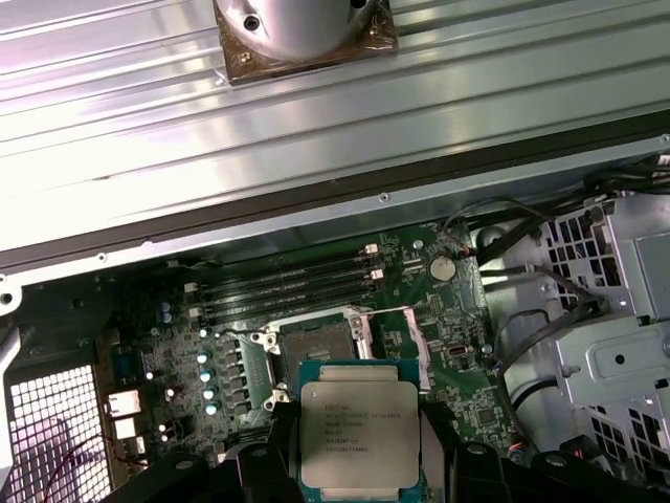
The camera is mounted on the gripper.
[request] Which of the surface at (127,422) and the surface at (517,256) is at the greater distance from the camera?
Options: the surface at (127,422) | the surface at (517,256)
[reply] the surface at (517,256)
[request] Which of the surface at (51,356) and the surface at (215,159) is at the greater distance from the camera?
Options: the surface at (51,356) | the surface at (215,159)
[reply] the surface at (215,159)
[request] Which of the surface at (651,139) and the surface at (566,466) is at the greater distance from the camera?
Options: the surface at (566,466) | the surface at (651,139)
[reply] the surface at (651,139)
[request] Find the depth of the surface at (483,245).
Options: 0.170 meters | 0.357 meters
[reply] 0.357 meters
